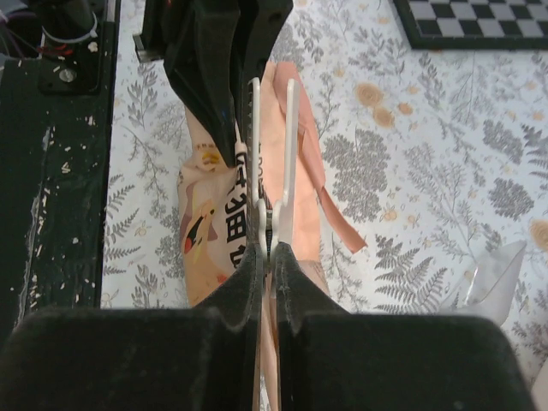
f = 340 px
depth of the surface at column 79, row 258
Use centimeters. 34.2 centimeters
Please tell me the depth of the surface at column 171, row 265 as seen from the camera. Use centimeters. 34.8 centimeters
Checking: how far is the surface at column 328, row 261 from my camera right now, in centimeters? 37.0 centimeters
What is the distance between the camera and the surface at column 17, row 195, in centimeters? 35.5 centimeters
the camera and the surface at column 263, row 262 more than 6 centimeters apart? Yep
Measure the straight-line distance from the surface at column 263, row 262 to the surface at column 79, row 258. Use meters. 0.298 meters
